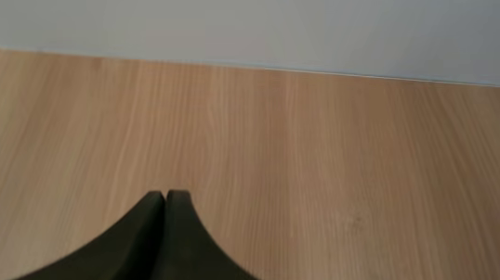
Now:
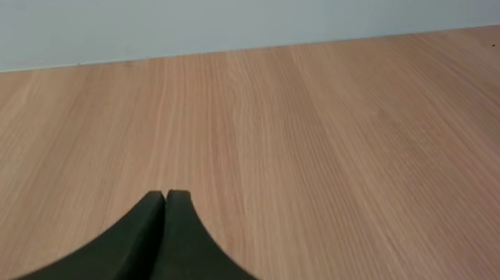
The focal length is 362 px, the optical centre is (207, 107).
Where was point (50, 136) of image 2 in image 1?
[40, 249]
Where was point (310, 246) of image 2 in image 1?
out of view
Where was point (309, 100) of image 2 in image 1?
[286, 233]
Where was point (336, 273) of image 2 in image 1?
out of view
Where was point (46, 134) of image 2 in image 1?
[36, 245]
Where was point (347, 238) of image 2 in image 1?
out of view
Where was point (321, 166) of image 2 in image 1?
out of view
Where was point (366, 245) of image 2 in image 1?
out of view
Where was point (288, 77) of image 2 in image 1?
[273, 189]
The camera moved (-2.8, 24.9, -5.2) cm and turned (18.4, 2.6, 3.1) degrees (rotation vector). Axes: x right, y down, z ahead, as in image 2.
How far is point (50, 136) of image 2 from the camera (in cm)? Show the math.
Match in image 1: (40, 249)
Lens distortion: small
Corrected for the turn = (40, 249) rotated by (-18.4, -2.6, -3.1) degrees = (-7, 428)
Shift in y = 428 - 136 = 292 px
Pixels from centre = 428 - 107 = 321 px
Depth = (focal length × move down - pixels from centre × move ahead) / shift = (362 × 24.9 - 321 × (-5.2)) / 292 = (9013.8 - (-1669.2)) / 292 = 10683 / 292 = 36.6 cm
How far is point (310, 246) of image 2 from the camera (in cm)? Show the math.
Match in image 1: out of view, so can't triangulate
Depth by eye ≈ 23.8 cm
